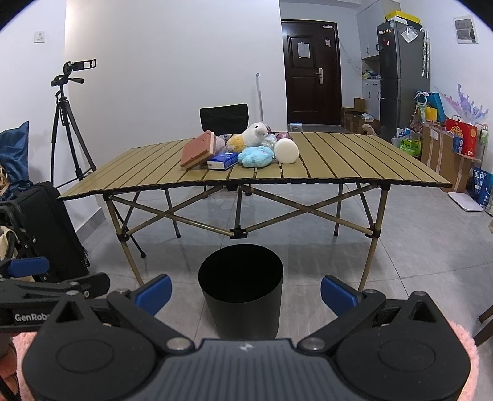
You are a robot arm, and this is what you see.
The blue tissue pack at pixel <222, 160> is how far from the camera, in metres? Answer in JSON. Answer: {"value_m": 0.541}
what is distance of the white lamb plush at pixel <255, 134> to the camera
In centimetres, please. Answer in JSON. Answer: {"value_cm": 57.1}
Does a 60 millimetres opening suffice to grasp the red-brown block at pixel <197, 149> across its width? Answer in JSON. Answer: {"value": false}
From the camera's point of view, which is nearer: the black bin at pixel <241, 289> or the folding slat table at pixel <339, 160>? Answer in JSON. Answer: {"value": "folding slat table"}
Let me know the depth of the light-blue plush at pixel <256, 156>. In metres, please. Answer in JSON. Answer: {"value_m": 0.525}
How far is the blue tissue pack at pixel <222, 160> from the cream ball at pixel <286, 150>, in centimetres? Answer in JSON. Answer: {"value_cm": 15.8}
